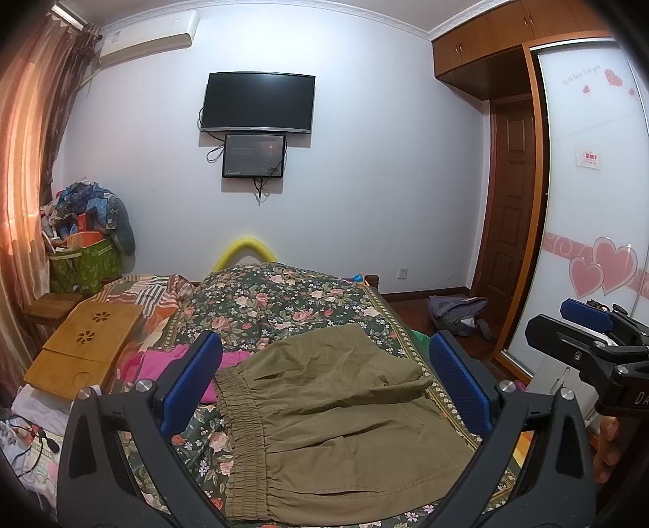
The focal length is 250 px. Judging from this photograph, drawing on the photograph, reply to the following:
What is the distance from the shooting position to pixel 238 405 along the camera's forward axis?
346mm

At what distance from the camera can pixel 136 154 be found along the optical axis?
4.076 feet

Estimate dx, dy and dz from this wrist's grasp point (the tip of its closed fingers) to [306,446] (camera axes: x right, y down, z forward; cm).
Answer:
(-2.5, 21.1, 13.5)

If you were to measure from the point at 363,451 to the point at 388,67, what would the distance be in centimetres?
222.8

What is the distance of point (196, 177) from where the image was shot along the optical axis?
1435 millimetres

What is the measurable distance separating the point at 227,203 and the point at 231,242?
269 mm

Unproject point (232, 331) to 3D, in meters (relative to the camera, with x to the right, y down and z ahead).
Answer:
(-0.263, 0.194, 0.651)

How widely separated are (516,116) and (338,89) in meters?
1.616

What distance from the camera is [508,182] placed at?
1.718 metres

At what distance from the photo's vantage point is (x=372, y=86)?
1.521m

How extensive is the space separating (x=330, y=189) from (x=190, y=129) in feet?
3.548

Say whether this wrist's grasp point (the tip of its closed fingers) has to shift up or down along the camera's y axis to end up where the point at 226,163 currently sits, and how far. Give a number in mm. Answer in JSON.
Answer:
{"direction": "up", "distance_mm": 655}

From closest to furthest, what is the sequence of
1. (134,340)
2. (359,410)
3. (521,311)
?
(359,410)
(134,340)
(521,311)

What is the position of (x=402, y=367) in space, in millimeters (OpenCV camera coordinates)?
(156, 212, 457)

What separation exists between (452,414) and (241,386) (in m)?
0.416

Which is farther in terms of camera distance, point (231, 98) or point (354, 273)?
point (354, 273)

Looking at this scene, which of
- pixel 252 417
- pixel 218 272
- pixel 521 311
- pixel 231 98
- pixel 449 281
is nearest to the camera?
pixel 252 417

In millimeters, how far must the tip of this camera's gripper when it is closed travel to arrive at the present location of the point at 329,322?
529

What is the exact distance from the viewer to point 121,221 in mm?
1237

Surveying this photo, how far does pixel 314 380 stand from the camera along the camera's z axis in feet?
1.506

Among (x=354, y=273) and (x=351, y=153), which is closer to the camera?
(x=351, y=153)

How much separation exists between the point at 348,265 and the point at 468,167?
4.875 ft

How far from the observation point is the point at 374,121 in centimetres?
161.9

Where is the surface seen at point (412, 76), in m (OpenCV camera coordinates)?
(0.718, -1.543, 1.552)

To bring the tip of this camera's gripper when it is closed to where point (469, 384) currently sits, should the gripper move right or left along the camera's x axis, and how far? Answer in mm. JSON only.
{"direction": "right", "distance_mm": 53}

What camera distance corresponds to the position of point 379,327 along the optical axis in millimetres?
664

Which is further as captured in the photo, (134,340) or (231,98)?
(231,98)
